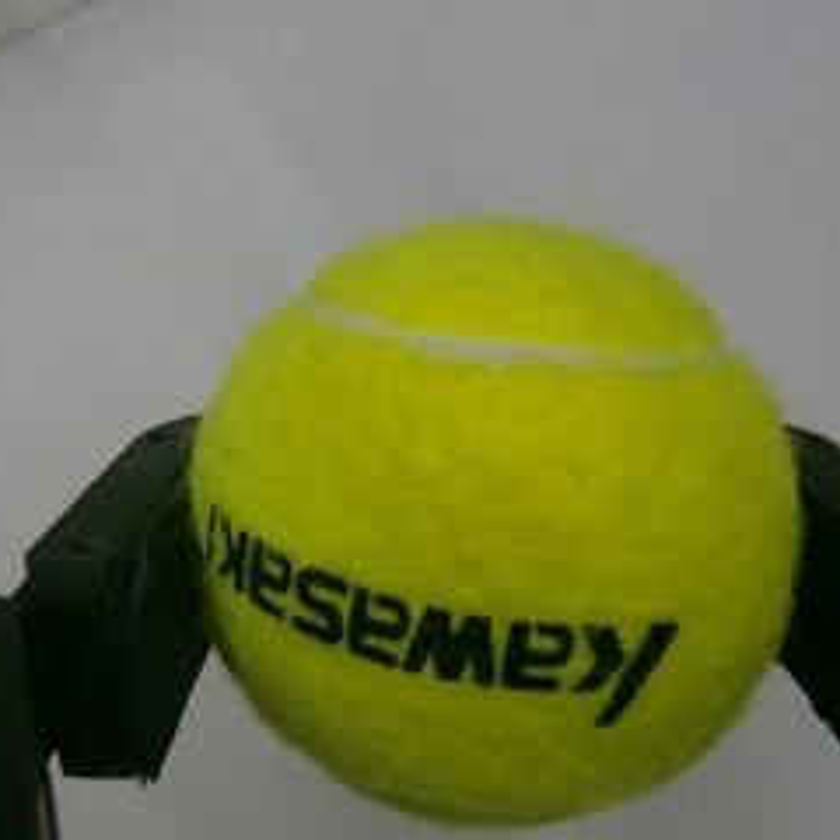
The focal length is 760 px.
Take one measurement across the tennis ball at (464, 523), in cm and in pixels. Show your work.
Physical size ≈ 6.0 cm
Edges: (194, 523), (799, 523)
Size in pixels = 799 − 194 = 605 px
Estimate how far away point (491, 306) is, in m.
0.069
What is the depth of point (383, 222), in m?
0.240
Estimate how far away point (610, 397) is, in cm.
6.6
